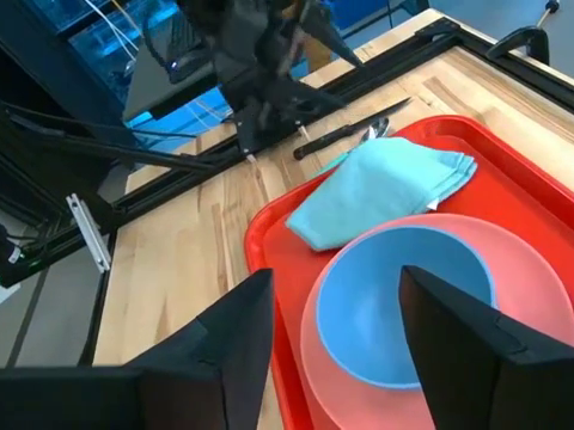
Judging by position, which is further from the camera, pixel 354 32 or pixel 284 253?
pixel 354 32

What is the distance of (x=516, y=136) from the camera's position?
0.480 m

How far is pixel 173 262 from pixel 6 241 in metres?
0.411

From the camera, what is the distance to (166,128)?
103.1cm

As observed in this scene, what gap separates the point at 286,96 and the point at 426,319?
38.5 cm

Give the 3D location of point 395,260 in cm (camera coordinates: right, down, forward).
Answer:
(10.7, 4.6, 38.3)

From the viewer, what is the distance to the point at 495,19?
7.336 ft

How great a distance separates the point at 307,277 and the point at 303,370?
11.6cm

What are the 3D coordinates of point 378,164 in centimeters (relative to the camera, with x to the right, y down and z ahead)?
(11.4, -6.3, 48.2)

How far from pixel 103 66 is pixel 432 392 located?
3457 mm

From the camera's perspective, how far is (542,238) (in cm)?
37.5

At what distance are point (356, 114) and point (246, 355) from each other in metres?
0.641

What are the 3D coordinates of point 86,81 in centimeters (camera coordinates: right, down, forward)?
(-136.7, -91.1, 268.1)

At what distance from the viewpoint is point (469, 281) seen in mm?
331

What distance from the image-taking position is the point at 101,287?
666 mm

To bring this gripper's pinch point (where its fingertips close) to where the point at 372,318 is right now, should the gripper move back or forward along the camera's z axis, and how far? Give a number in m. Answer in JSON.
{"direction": "forward", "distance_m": 0.272}

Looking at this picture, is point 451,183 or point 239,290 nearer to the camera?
point 239,290

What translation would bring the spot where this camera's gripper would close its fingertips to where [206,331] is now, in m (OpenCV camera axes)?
(-0.028, 0.002, -0.040)

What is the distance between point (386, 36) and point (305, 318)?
645 millimetres

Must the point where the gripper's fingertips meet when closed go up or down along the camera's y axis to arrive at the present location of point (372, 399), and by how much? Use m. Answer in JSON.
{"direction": "down", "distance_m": 0.146}

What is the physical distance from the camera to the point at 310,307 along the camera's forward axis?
0.429 m

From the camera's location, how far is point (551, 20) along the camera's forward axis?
2001mm

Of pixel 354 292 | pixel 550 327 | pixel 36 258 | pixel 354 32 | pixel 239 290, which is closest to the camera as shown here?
pixel 239 290

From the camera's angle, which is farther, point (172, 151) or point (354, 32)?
point (354, 32)

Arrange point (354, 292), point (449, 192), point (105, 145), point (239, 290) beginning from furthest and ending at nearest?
point (105, 145) → point (449, 192) → point (354, 292) → point (239, 290)

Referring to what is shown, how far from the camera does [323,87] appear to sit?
739mm

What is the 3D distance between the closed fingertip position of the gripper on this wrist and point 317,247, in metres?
0.380
